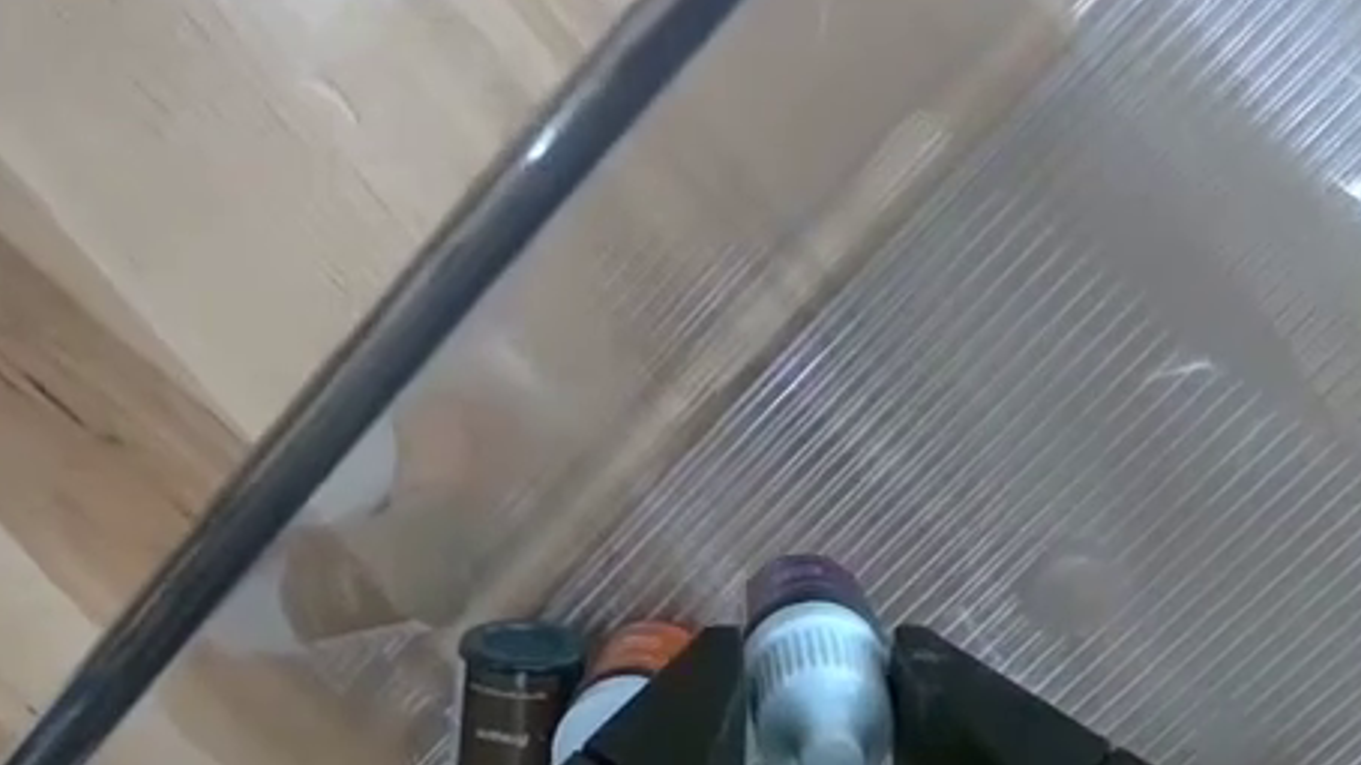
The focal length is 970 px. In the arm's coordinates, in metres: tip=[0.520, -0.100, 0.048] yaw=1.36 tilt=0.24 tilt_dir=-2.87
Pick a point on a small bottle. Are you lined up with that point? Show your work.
Small bottle: pixel (813, 646)
Going straight down, the gripper lands at: (826, 664)
Error right in the image ≈ -0.001 m
Error up in the image ≈ 0.004 m
Image right, in the arm's axes = (cos(yaw), sin(yaw)) = (cos(1.36), sin(1.36)) = (0.209, 0.978)
Image up, in the arm's axes = (-sin(yaw), cos(yaw)) = (-0.978, 0.209)
Move = error right × image right + error up × image up = -0.001 × (0.209, 0.978) + 0.004 × (-0.978, 0.209) = (-0.004, 0.000) m
New position = tip + move = (0.520, -0.100) + (-0.004, 0.000) = (0.516, -0.100) m
Distance to move = √((-0.004)² + 0.000²) = 0.004 m
Lined up (within 0.02 m)? 0.004 < 0.02, so yes
